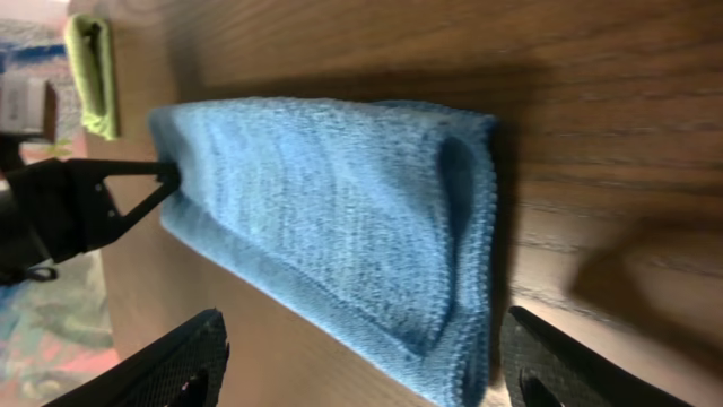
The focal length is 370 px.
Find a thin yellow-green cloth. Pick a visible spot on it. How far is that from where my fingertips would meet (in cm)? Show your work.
Where the fingertips would meet: pixel (357, 336), depth: about 9.5 cm
Thin yellow-green cloth: pixel (86, 28), depth: about 47.5 cm
Ahead = object depth - fingertip depth = 47.5 - 9.5 = 38.0 cm
Right of the fingertips: about -35.6 cm
Down from the fingertips: about -26.1 cm
Straight-line distance = sqrt(ahead^2 + right^2 + down^2) = sqrt(38.0^2 + (-35.6)^2 + (-26.1)^2) = 58.2 cm
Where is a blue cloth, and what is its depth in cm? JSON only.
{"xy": [332, 202], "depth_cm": 15.8}
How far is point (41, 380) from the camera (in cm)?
110.1
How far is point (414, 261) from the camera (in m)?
0.127
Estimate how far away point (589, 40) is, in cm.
8.9
